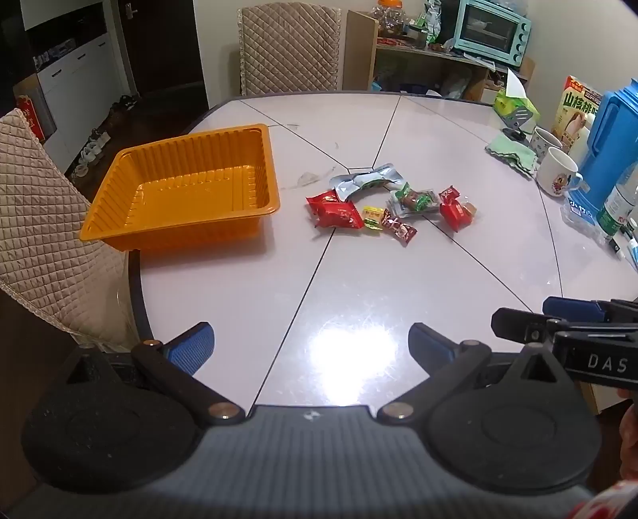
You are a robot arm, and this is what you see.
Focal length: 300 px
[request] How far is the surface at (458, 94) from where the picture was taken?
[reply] 122.9 cm
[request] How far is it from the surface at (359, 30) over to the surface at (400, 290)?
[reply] 122.9 cm
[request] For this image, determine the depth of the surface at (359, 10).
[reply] 108.7 cm
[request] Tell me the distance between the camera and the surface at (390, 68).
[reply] 134.5 cm
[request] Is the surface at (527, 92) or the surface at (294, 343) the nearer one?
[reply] The surface at (294, 343)
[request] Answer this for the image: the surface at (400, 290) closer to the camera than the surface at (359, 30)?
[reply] Yes
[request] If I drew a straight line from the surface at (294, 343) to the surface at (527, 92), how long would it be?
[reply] 166.9 cm
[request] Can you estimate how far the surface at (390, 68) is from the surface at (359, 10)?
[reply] 37.3 cm
